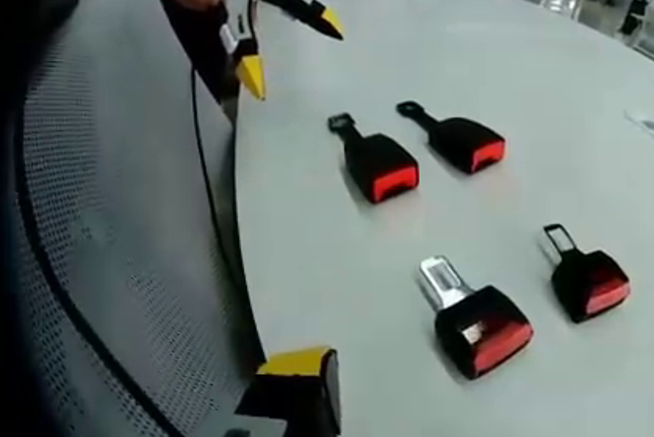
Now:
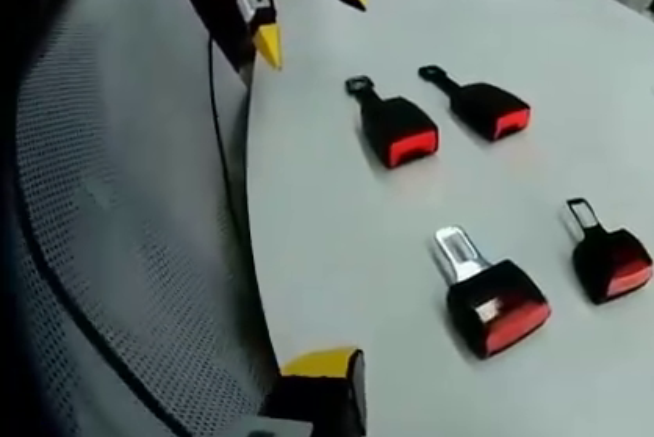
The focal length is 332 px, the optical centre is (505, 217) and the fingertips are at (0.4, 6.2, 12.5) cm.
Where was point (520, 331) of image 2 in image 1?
[505, 351]
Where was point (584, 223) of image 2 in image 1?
[561, 247]
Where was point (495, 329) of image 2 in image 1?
[481, 350]
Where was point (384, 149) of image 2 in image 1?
[367, 185]
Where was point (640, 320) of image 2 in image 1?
[621, 335]
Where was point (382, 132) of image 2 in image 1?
[365, 168]
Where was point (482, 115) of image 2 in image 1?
[459, 148]
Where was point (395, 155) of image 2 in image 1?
[378, 191]
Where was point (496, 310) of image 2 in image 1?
[481, 333]
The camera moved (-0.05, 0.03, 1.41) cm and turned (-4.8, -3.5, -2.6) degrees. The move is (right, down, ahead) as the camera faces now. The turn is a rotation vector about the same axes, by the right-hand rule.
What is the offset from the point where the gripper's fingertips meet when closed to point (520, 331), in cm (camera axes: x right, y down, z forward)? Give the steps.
Same point in image 1: (505, 351)
Lens distortion: too large to triangulate
Depth by eye ≈ 19.3 cm
Right of the camera ≈ 0.9 cm
Down from the camera ≈ 6.9 cm
From the fingertips = (right, down, depth) - fingertips = (0.9, 6.9, 19.3) - (0.4, 6.2, 12.5) = (0.5, 0.7, 6.8) cm
Between the fingers? no
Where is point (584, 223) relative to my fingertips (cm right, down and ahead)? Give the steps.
Same point in image 1: (561, 247)
Lens distortion: small
With the camera's turn undone = (561, 247) rotated by (4.8, 3.5, 2.6) degrees = (581, 222)
Disparity in x = 581 - 584 = -3 px, too small to triangulate
Depth by eye ≈ 27.9 cm
Right of the camera = (x - centre x) · depth / focal length = (584 - 505) · 27.9 / 332 = 6.6 cm
Down from the camera = (y - centre y) · depth / focal length = (223 - 217) · 27.9 / 332 = 0.5 cm
From the fingertips = (right, down, depth) - fingertips = (6.6, 0.5, 27.9) - (0.4, 6.2, 12.5) = (6.2, -5.7, 15.4) cm
Between the fingers? no
